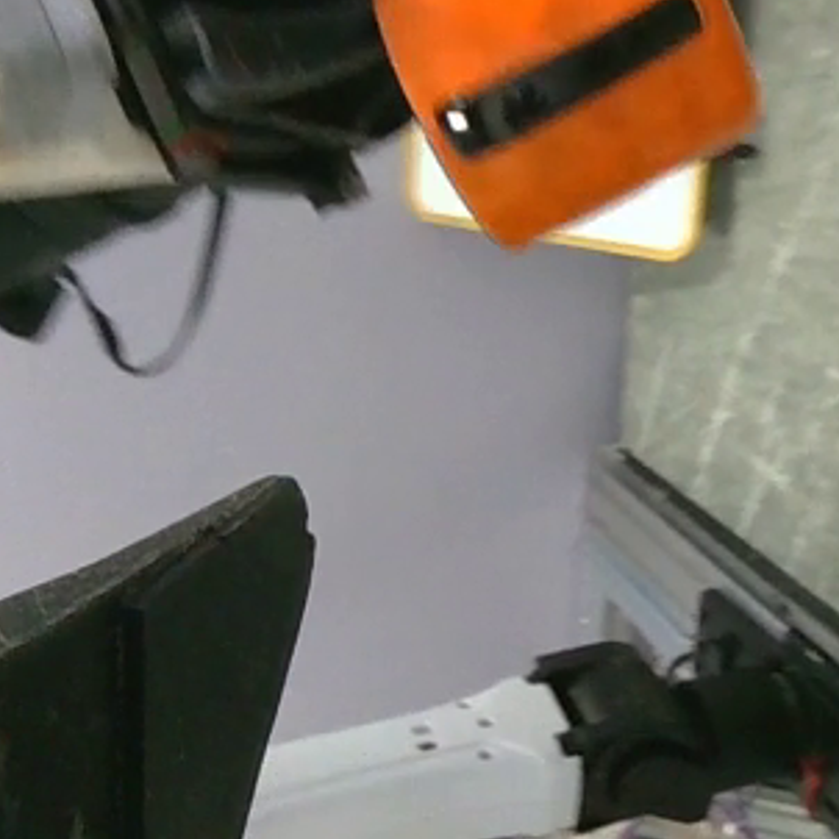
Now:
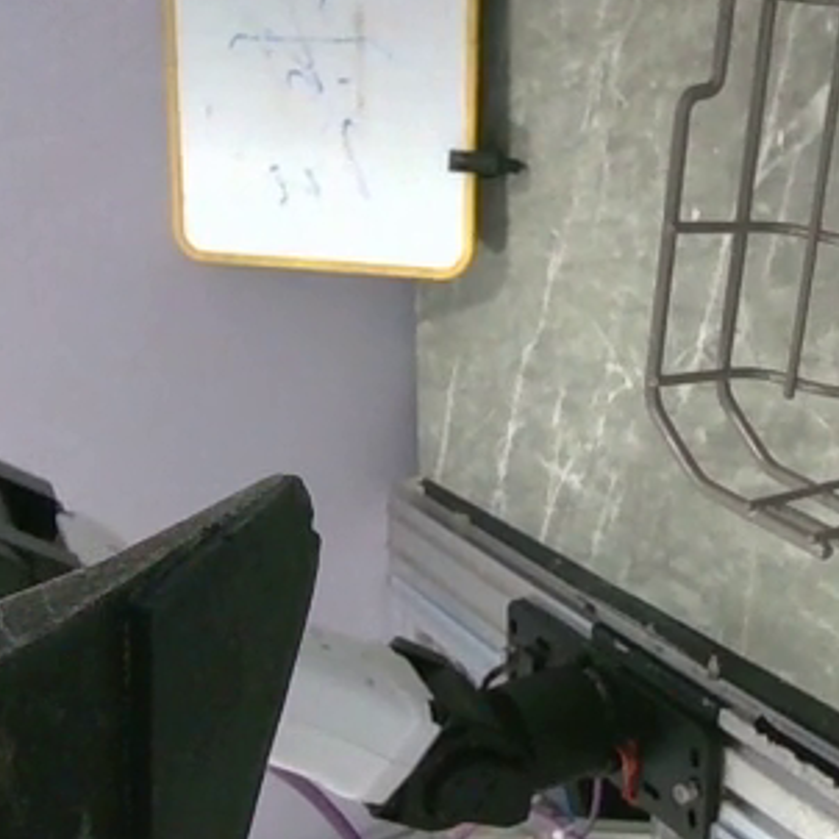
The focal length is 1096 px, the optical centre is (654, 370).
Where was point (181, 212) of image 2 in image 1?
[415, 172]
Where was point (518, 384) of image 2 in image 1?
[730, 373]
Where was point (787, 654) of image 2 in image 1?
out of view
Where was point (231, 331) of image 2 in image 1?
[452, 291]
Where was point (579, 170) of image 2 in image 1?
[817, 164]
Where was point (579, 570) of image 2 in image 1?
[776, 571]
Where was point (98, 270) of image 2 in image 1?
[333, 225]
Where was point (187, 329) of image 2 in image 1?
[411, 286]
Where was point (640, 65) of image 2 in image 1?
out of view
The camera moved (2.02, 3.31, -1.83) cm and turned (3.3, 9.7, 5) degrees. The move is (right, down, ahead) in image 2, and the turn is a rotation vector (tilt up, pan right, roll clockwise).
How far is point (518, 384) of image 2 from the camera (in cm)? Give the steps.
Match in image 1: (730, 373)
Lens distortion: small
Without the rotation = (730, 373) rotated by (-3.3, -9.7, -5) degrees = (547, 438)
Disparity in y = 438 - 384 = 54 px
Pixels from centre = 438 - 370 = 68 px
Depth = (focal length · move down - pixels from centre · move ahead) / disparity = (1096 · 3.31 - 68 · (-1.83)) / 54 = (3627.76 - (-124.44)) / 54 = 3752.2 / 54 = 69.5 cm
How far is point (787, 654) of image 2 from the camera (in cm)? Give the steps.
Match in image 1: out of view, so can't triangulate
Depth by eye ≈ 50.7 cm
